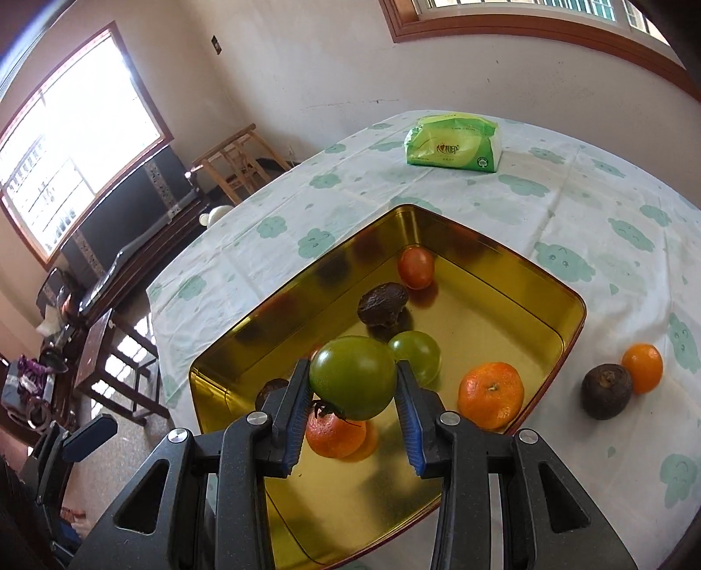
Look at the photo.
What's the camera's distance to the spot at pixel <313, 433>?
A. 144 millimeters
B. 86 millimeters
A
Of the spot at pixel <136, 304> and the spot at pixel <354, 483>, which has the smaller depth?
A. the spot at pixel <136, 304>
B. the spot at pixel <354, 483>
B
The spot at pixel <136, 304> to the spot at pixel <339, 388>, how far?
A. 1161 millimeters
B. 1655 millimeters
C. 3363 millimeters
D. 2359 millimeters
D
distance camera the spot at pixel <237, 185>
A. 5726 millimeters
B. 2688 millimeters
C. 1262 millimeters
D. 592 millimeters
C
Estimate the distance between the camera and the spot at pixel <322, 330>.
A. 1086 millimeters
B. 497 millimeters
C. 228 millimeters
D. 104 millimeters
C
